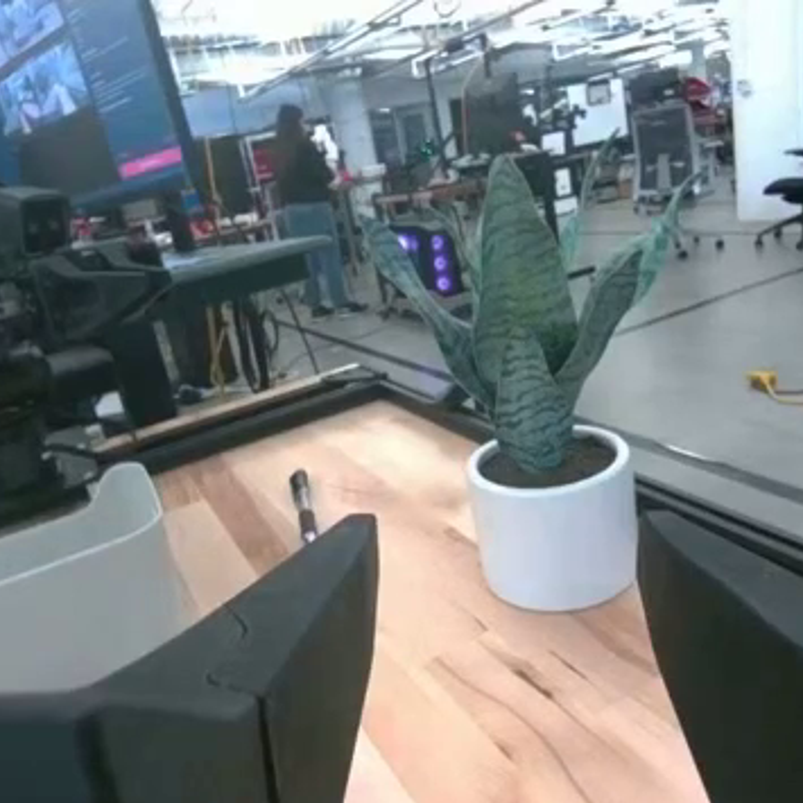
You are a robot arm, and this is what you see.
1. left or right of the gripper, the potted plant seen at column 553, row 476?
right
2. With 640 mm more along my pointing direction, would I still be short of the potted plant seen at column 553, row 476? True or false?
false
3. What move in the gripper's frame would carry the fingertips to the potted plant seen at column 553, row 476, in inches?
right 2.2 in, down 4.9 in and forward 11.1 in
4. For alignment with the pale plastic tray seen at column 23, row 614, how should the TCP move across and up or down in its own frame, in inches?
left 9.5 in and down 7.6 in
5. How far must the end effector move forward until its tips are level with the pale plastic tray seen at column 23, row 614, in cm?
24.5 cm
